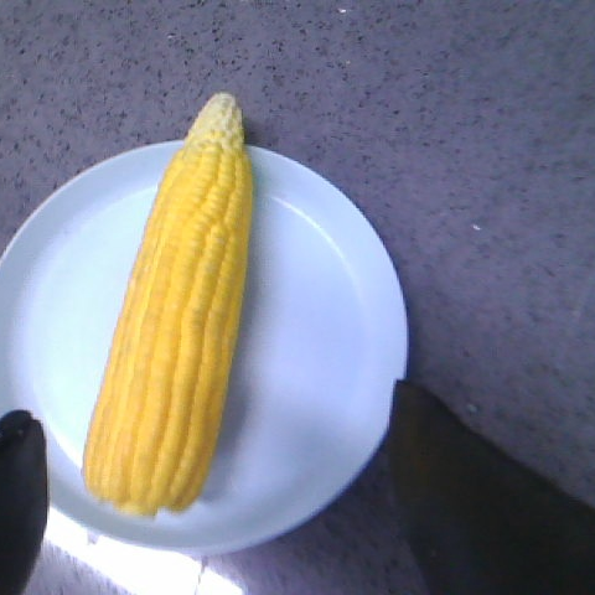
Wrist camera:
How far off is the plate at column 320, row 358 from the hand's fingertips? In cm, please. roughly 15.8 centimeters
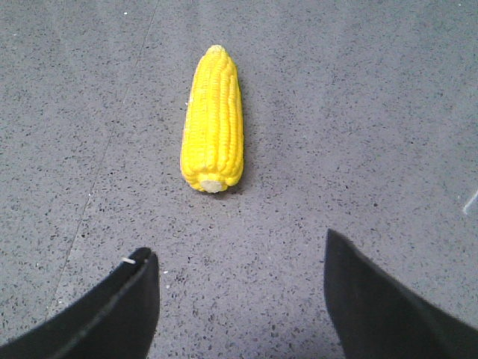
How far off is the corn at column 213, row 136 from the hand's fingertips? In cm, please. roughly 18.2 centimeters
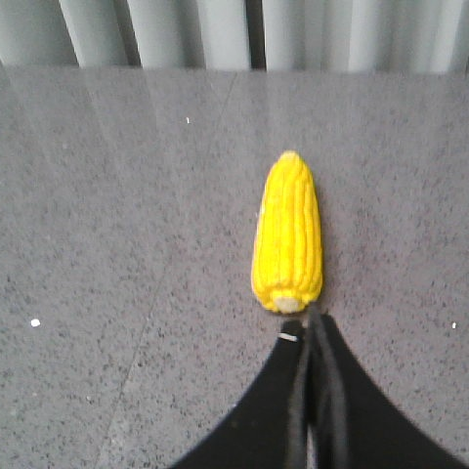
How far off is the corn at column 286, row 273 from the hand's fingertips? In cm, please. roughly 20.8 centimeters
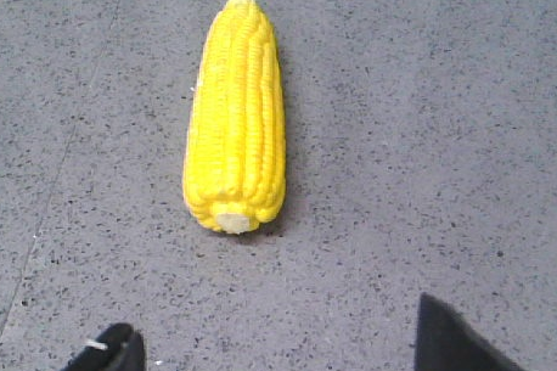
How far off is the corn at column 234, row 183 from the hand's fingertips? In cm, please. roughly 16.5 centimeters
